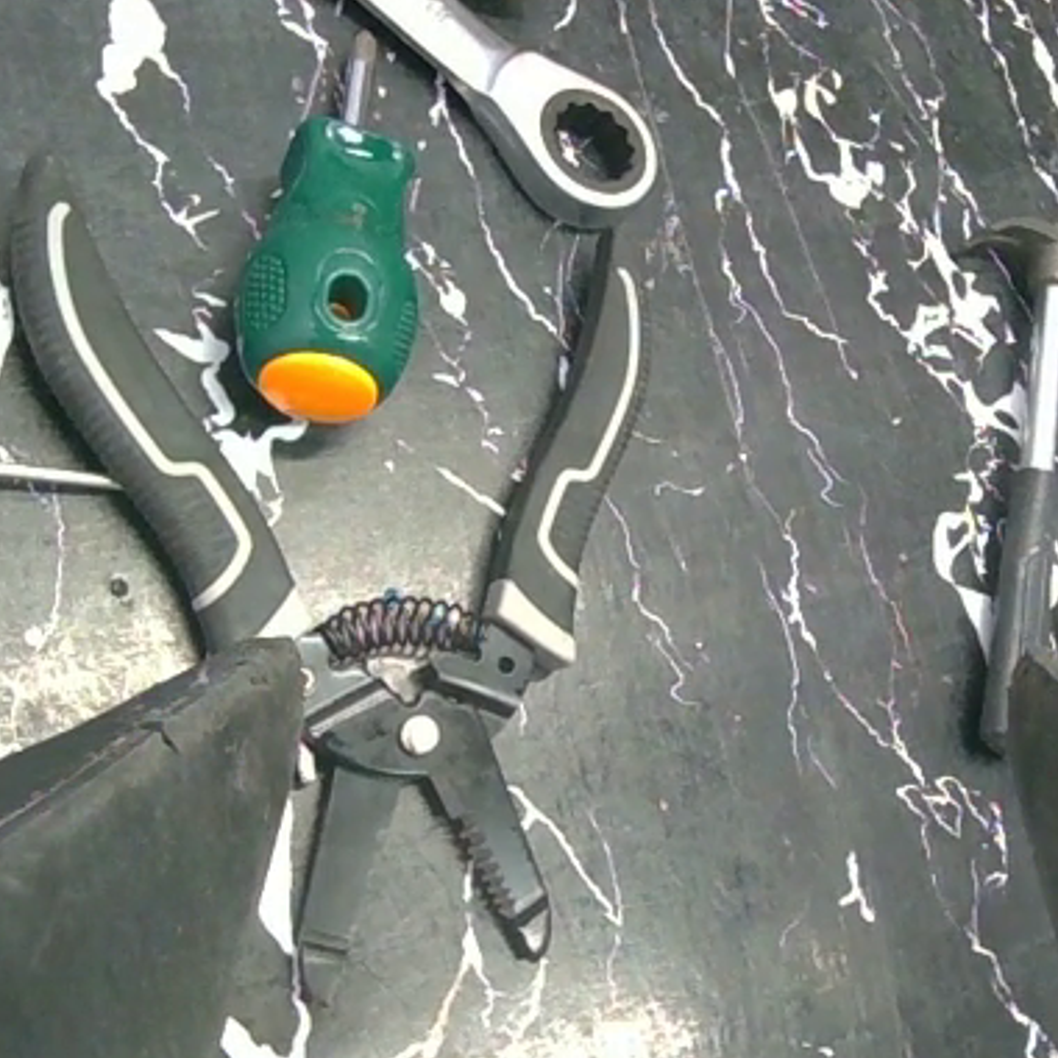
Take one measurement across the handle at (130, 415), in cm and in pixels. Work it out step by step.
Real size ≈ 1.7 cm
Endpoints: (86, 441), (173, 391)
Apparent size = √((173 − 86)² + (441 − 391)²) = 100 px
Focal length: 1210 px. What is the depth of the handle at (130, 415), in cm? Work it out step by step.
Distance from the camera = focal length × real size / apparent size = 1210 × 1.7 / 100 = 20.6 cm
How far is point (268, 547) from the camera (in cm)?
22.1
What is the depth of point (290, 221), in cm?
22.6
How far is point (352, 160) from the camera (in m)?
0.24
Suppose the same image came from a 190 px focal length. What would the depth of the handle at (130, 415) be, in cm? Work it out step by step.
Distance from the camera = focal length × real size / apparent size = 190 × 1.7 / 100 = 3.2 cm
